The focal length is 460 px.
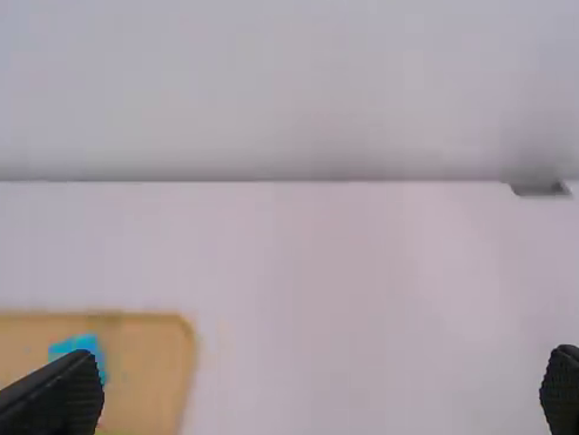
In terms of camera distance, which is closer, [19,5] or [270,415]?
[270,415]

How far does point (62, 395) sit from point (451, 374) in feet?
1.091

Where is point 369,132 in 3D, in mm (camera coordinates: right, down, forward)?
(94, -100, 530)

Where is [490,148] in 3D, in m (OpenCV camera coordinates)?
(0.241, -0.083, 0.533)

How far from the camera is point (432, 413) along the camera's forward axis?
334 millimetres

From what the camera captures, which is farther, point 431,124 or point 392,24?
point 431,124

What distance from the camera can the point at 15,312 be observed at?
0.418m

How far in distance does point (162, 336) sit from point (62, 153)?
0.308m

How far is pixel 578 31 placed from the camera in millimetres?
437

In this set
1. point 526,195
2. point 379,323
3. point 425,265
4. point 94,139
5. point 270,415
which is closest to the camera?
point 270,415

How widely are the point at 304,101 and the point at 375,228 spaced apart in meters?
0.162

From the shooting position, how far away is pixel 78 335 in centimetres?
40.1

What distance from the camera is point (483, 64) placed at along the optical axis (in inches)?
18.43

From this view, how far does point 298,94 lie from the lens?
506 mm

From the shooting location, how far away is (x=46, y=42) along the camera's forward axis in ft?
1.603

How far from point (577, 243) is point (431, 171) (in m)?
0.182

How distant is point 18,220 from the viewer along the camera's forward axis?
52.6cm

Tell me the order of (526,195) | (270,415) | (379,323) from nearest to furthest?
(270,415), (379,323), (526,195)

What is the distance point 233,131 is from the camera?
54.1cm

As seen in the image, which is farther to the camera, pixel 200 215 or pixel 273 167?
pixel 273 167

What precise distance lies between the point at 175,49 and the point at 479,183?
375 millimetres

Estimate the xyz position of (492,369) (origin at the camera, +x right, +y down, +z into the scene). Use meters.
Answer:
(0.162, 0.121, 0.356)

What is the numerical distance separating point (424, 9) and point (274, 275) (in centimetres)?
29.8
